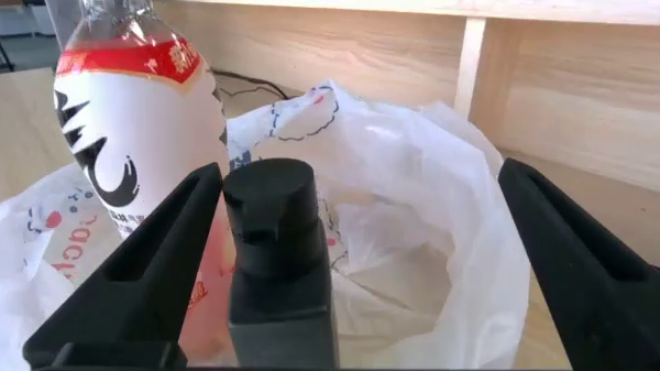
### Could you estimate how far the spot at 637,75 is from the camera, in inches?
Roughly 12.1 inches from the viewpoint.

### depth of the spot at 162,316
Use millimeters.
About 79 millimeters.

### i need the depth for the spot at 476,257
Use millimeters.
It's about 154 millimeters away.

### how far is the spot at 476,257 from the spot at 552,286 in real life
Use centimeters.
They're about 6.2 centimeters apart.

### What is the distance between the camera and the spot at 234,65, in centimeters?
Somewhere near 76.1 centimeters.

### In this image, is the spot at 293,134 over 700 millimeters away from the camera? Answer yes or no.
No.

